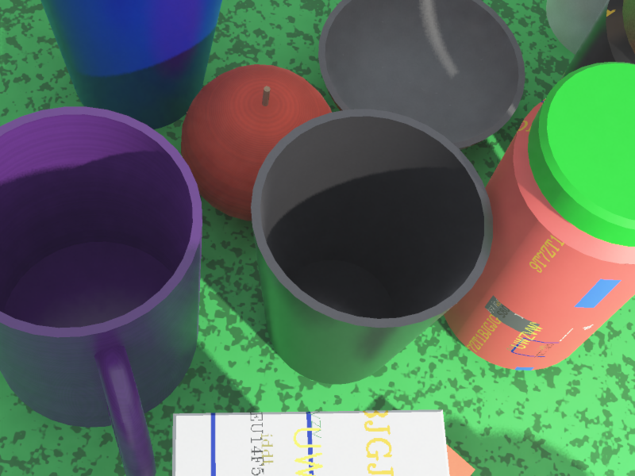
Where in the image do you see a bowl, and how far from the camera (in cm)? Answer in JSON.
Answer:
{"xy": [425, 63], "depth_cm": 47.3}

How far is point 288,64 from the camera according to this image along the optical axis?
0.468m

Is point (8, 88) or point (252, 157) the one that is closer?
point (252, 157)

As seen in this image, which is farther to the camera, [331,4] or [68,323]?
[331,4]

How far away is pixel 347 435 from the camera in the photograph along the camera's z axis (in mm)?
240

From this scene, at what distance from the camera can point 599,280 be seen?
32.5cm

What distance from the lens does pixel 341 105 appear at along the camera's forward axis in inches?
16.87

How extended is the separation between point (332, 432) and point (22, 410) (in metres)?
0.186

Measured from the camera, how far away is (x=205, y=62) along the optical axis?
427 mm

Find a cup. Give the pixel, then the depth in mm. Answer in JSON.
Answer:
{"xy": [363, 239], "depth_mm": 406}

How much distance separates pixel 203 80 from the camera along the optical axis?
45.0 cm

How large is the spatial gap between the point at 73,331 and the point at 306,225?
0.124m

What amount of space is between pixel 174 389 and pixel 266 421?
0.162 metres

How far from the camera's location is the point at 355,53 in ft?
1.529

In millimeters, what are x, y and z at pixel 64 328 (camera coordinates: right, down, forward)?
(-75, 27, 294)

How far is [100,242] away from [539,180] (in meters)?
0.191

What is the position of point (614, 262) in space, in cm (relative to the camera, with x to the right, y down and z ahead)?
(9.4, 0.8, 31.3)

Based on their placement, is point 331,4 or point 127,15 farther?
point 331,4

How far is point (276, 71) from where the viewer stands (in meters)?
0.400
